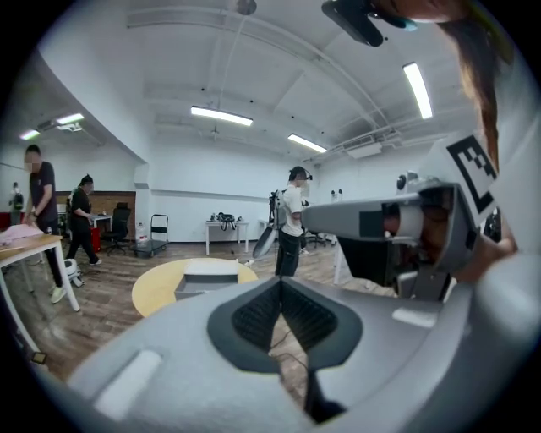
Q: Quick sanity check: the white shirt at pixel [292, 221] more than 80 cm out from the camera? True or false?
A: True
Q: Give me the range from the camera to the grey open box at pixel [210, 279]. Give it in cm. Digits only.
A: 45
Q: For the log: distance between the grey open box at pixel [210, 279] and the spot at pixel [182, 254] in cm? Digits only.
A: 249
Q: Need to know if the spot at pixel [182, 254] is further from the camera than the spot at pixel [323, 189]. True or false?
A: False
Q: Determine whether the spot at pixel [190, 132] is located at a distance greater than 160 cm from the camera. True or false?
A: True
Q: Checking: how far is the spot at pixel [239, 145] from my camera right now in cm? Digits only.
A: 322
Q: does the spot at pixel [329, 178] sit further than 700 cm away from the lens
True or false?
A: False
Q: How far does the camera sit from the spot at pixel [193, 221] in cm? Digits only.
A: 292
